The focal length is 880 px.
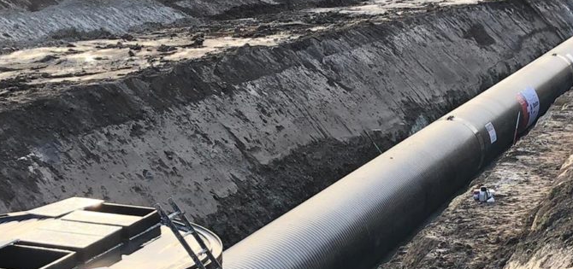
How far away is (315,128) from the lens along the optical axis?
63.8 ft

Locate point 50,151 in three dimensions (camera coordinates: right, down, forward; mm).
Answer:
(-3780, 281, 14447)

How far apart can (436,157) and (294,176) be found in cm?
332

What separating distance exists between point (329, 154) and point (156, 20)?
13.6 metres

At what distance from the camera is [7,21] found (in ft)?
82.7

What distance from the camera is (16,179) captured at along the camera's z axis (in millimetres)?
13518

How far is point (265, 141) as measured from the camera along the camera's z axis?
17.9 meters

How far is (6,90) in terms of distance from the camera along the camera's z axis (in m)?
17.0

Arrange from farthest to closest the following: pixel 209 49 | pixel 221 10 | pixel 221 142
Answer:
1. pixel 221 10
2. pixel 209 49
3. pixel 221 142

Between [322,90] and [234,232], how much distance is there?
6.80 m

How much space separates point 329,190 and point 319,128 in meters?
6.59

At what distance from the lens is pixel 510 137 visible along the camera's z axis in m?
19.1

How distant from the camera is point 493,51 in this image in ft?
100

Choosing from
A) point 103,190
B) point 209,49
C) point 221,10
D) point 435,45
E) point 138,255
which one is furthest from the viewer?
point 221,10

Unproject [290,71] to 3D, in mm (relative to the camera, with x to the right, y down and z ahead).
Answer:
(99, -1498, 20969)

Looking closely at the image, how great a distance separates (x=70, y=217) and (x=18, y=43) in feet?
56.6

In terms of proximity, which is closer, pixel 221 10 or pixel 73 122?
pixel 73 122

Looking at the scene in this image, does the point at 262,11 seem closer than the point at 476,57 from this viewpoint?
No

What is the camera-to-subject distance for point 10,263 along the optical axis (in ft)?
24.8

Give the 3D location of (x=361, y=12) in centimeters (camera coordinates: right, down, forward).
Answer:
(279, -454, 3273)

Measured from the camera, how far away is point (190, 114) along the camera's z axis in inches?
678

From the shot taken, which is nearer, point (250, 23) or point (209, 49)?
point (209, 49)

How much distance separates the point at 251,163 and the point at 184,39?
8.57m
